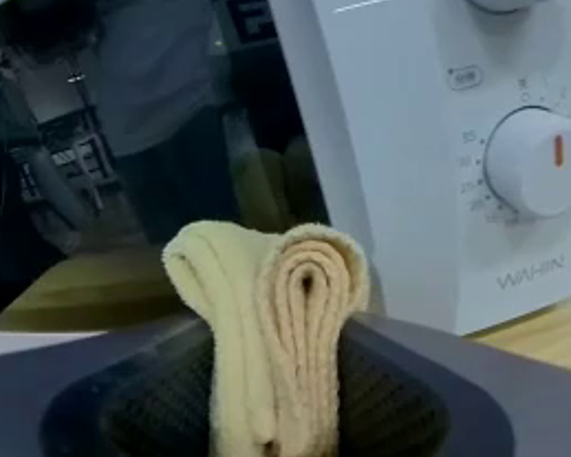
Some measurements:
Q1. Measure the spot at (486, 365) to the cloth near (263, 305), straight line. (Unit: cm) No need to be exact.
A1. 6 centimeters

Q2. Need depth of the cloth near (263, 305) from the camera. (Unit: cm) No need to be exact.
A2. 10 centimeters

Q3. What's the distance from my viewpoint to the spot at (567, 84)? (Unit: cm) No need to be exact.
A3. 10 centimeters

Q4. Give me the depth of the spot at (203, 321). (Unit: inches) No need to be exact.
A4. 4 inches

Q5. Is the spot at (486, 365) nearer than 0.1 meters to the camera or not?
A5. yes

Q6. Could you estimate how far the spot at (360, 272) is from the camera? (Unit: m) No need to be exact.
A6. 0.11 meters

